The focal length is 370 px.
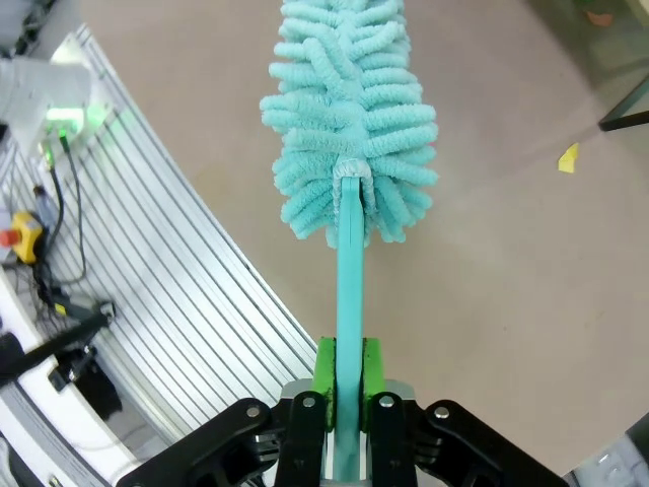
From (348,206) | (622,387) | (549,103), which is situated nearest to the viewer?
(348,206)

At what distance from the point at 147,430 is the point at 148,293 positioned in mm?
326

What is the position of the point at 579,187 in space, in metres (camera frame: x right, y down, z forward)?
(0.264, -0.067, 0.309)

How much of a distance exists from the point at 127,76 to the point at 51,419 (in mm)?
730

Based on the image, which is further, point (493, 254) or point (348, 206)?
point (493, 254)

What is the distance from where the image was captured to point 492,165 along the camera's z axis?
324 mm

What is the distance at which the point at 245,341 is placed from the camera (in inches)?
22.28

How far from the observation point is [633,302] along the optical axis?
31.8 centimetres

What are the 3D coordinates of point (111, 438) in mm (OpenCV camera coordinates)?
(-417, 365, 564)

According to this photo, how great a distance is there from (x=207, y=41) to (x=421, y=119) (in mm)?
331

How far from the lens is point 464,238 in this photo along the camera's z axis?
0.343 metres

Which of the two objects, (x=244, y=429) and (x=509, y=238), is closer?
(x=244, y=429)

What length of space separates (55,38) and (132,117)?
1.215 feet

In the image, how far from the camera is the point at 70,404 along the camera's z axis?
22.20 inches

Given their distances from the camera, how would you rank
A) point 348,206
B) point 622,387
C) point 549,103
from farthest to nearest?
point 622,387
point 549,103
point 348,206

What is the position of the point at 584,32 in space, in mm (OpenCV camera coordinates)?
(283, -238, 271)

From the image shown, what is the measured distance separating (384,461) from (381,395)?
0.026 metres

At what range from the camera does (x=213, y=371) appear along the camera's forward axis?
1.935 ft

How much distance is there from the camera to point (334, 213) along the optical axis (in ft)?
0.455

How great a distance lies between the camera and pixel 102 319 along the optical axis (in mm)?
479

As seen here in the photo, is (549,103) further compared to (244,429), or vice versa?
(549,103)

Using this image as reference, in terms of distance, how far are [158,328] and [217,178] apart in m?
0.355

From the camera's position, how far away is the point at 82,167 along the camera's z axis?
562mm
